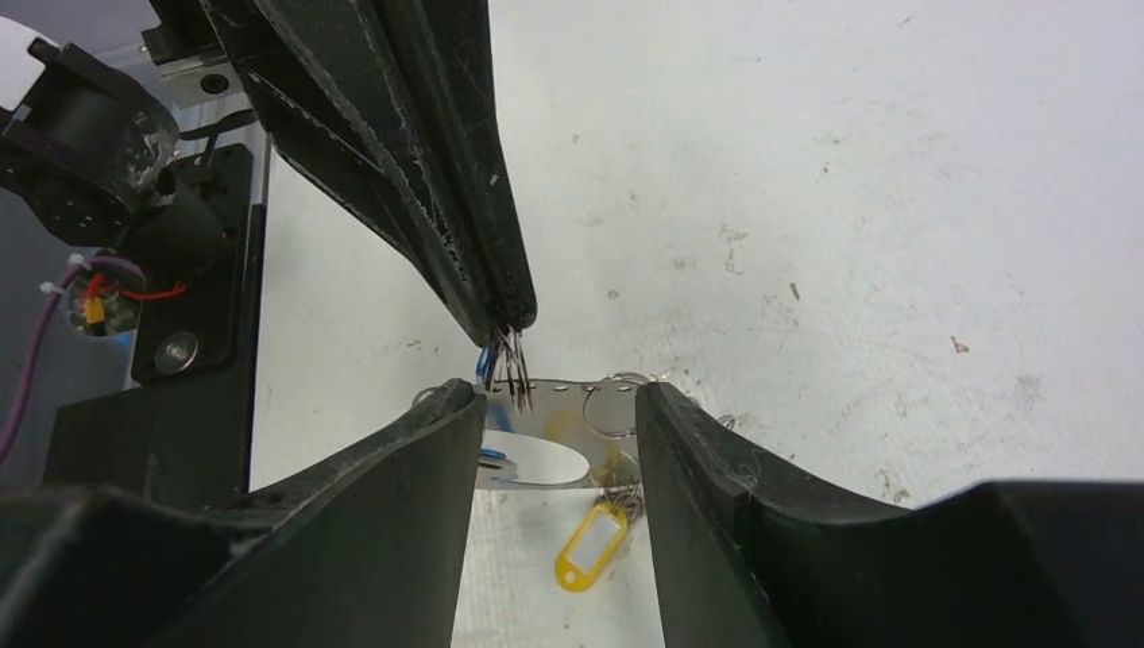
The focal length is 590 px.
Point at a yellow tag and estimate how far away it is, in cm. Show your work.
Pixel: (582, 560)
Edge pixels: (563, 587), (619, 508)
Size in the image = sqrt((619 - 563)^2 + (587 - 508)^2) = 97 px
Actual size ≈ 4.9 cm
Depth = focal length * actual size / size in the image = 590 * 4.9 / 97 = 29.8 cm
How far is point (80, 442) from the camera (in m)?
0.374
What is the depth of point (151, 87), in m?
0.534
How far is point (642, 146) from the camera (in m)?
0.423
